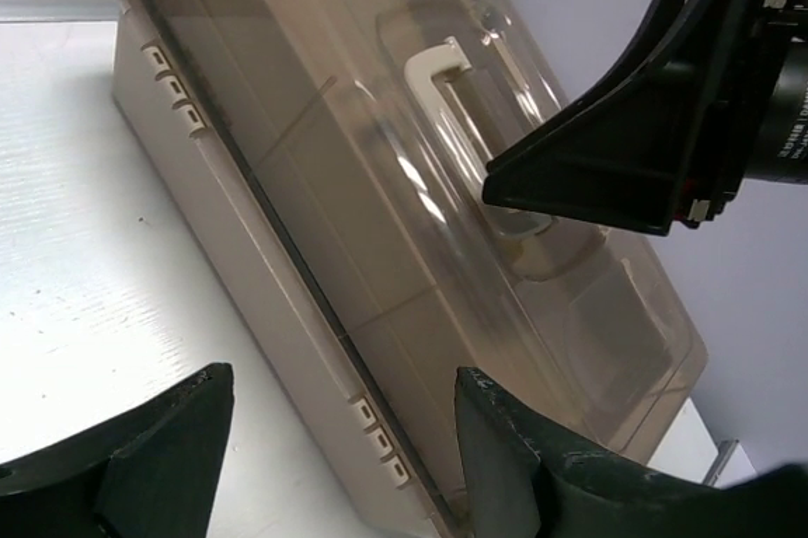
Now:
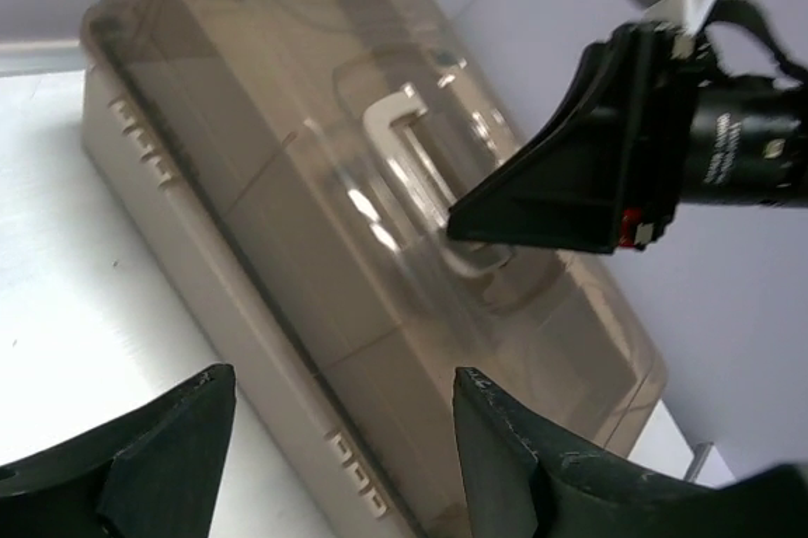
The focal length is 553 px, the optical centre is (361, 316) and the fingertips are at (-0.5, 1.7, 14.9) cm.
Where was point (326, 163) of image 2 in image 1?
[367, 116]
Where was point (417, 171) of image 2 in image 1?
[458, 128]
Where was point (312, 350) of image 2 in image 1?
[339, 311]
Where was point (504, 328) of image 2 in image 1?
[540, 297]
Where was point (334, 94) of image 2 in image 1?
[377, 42]
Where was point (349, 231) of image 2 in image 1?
[387, 188]
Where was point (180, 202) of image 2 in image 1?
[210, 152]
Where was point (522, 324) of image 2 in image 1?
[559, 294]
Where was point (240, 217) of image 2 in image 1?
[272, 168]
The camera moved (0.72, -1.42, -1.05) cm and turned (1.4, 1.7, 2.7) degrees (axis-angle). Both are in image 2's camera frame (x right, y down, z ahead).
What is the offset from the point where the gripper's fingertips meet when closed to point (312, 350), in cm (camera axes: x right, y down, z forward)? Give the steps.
Same point in image 1: (339, 311)
Lens distortion: small
Without the rotation = (339, 311) rotated by (-1.4, -1.7, -2.7) degrees = (323, 326)
Parallax in y = 326 - 350 = -24 px
Pixels from centre = 326 - 316 = 10 px
Depth = (focal length * move down - pixels from centre * move ahead) / parallax = (553 * (-1.42) - 10 * (-1.05)) / (-24) = (-785.26 - (-10.5)) / (-24) = -774.76 / (-24) = 32.3 cm
Right of the camera = (x - centre x) * depth / focal length = (312 - 361) * 32.3 / 553 = -2.9 cm
Down from the camera = (y - centre y) * depth / focal length = (350 - 316) * 32.3 / 553 = 2.0 cm
From the fingertips = (right, down, depth) - fingertips = (-2.9, 2.0, 32.3) - (-0.5, 1.7, 14.9) = (-2.4, 0.3, 17.4) cm
Between the fingers? no
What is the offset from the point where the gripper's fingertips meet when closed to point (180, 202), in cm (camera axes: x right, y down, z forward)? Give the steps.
Same point in image 1: (210, 152)
Lens distortion: small
Without the rotation = (210, 152) rotated by (-1.4, -1.7, -2.7) degrees = (186, 173)
Parallax in y = 173 - 202 = -29 px
Pixels from centre = 173 - 316 = -143 px
Depth = (focal length * move down - pixels from centre * move ahead) / parallax = (553 * (-1.42) - (-143) * (-1.05)) / (-29) = (-785.26 - 150.15) / (-29) = -935.41 / (-29) = 32.3 cm
Right of the camera = (x - centre x) * depth / focal length = (180 - 361) * 32.3 / 553 = -10.6 cm
Down from the camera = (y - centre y) * depth / focal length = (202 - 316) * 32.3 / 553 = -6.7 cm
From the fingertips = (right, down, depth) - fingertips = (-10.6, -6.7, 32.3) - (-0.5, 1.7, 14.9) = (-10.1, -8.4, 17.4) cm
Between the fingers? no
